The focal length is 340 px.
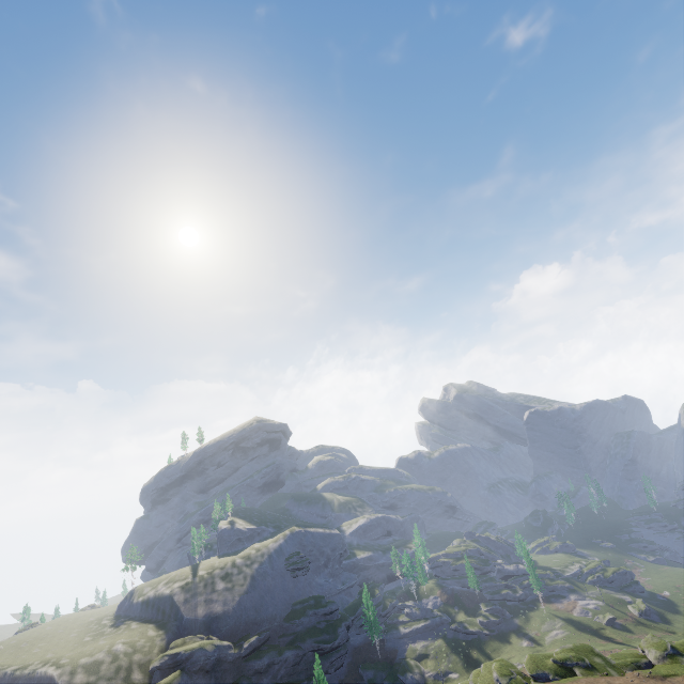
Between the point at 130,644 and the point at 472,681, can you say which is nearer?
the point at 472,681

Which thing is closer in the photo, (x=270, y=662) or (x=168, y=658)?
(x=168, y=658)

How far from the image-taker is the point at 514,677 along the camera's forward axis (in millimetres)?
43344

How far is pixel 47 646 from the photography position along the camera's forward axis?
79312 mm

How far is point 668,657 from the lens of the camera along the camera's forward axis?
43.4 metres

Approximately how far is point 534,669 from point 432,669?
49674 mm

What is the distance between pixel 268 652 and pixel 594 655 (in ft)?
214

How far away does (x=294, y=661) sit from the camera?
7738cm

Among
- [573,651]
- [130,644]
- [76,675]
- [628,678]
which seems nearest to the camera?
[628,678]

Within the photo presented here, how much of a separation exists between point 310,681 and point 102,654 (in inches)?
1762

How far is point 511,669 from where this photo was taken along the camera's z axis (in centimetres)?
4488

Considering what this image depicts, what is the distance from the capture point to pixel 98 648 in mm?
74250

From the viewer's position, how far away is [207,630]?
79.6 meters

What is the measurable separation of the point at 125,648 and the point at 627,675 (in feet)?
298

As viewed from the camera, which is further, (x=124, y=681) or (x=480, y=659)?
(x=480, y=659)

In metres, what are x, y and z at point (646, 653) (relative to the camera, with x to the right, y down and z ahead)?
(40.48, 41.48, 45.53)

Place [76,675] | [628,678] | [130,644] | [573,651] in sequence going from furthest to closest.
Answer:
[130,644] → [76,675] → [573,651] → [628,678]

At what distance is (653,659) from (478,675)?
22.1 m

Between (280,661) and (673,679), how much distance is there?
70.8 metres

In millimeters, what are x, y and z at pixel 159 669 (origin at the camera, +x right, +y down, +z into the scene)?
(-36198, 65071, 67938)

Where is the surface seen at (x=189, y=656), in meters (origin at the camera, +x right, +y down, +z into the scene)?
(-30.73, 63.50, 69.00)

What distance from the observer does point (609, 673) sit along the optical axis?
4134cm

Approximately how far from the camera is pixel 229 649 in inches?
2918
